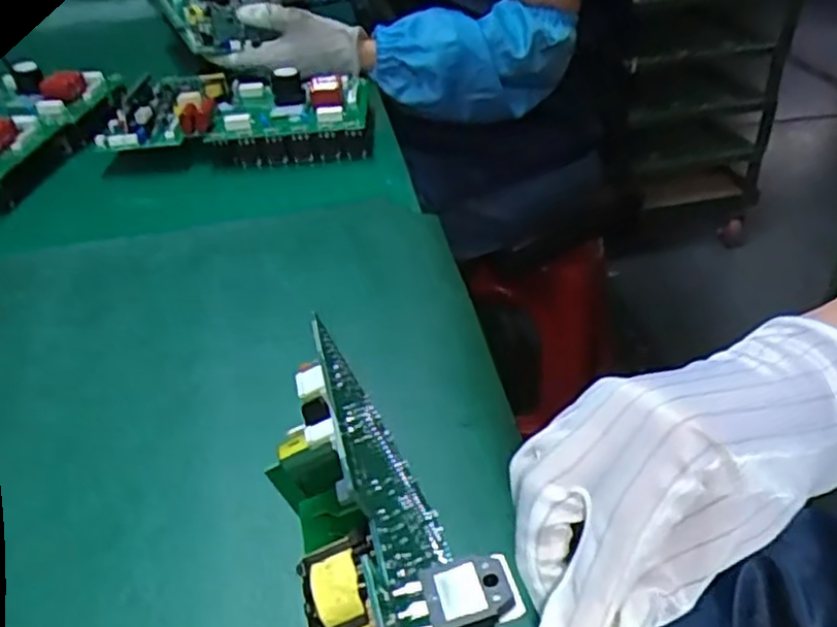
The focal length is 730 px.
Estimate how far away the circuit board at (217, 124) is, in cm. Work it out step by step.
Opposite edges: (93, 137), (374, 124)
Real span ≈ 24.7 cm
Span in the image = sqrt((374 - 93)^2 + (137 - 124)^2) = 281 px
Depth = focal length * real span / span in the image = 730 * 24.7 / 281 = 64.2 cm
